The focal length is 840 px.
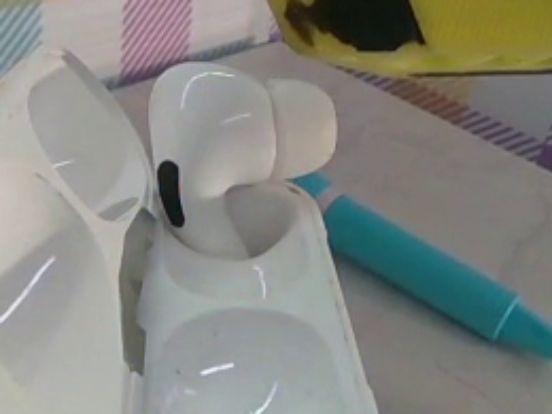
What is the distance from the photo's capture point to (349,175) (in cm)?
66.6

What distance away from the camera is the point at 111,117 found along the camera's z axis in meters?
0.097

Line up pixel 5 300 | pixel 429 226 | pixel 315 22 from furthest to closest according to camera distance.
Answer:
pixel 429 226
pixel 315 22
pixel 5 300

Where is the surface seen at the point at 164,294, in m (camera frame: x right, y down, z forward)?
(-0.011, 0.008, 0.081)

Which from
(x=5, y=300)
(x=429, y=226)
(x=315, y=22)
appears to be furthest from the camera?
(x=429, y=226)

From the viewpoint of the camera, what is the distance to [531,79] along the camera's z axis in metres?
0.799

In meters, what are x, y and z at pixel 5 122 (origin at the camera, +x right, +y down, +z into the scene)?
(-0.024, -0.008, 0.074)

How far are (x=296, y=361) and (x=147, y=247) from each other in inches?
0.86

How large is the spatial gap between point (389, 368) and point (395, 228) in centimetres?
9.9

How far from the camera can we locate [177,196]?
3.79 inches

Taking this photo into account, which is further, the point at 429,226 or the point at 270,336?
the point at 429,226

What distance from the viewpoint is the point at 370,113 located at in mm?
769

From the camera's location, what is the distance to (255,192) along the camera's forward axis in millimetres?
101

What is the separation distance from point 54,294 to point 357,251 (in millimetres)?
488

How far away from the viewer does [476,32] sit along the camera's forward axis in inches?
4.89

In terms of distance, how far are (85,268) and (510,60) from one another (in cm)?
8.3

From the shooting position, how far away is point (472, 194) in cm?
67.2

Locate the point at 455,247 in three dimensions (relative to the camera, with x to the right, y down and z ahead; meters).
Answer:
(0.128, 0.028, 0.605)

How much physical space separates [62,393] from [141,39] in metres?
0.737

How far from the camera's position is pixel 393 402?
46.5 centimetres

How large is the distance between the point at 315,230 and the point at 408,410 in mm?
386

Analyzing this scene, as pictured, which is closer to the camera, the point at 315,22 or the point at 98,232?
the point at 98,232

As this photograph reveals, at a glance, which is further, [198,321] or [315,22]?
[315,22]
